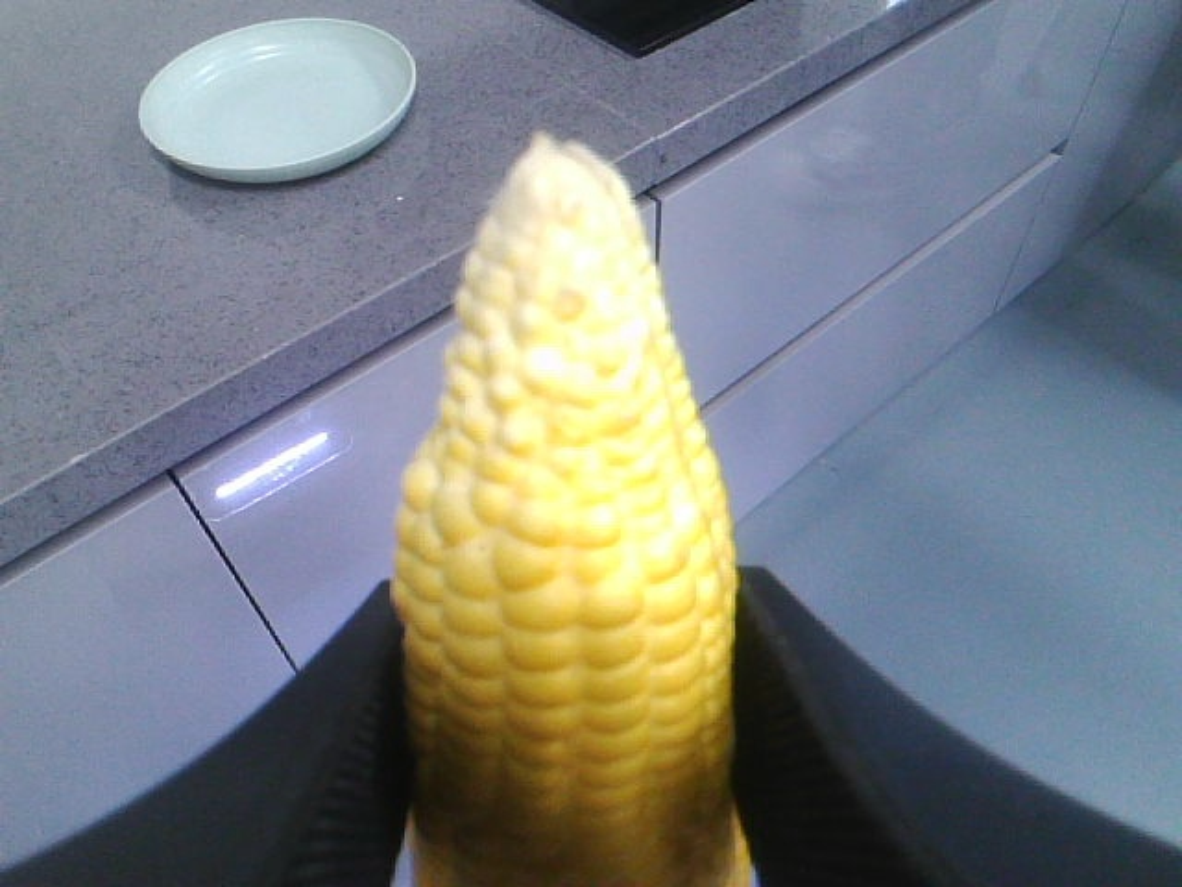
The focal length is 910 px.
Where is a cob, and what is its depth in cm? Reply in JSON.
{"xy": [564, 562], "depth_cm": 8.5}
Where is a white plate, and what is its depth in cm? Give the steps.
Position in the image: (285, 100)
Opposite edges: (140, 128), (414, 73)
Span in the image = √((414 − 140)² + (128 − 73)²) = 279 px
True span ≈ 19.5 cm
Distance = focal length × true span / span in the image = 910 × 19.5 / 279 = 63.6 cm
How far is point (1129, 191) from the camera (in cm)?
167.8
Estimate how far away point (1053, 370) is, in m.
1.57
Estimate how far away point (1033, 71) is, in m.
1.05
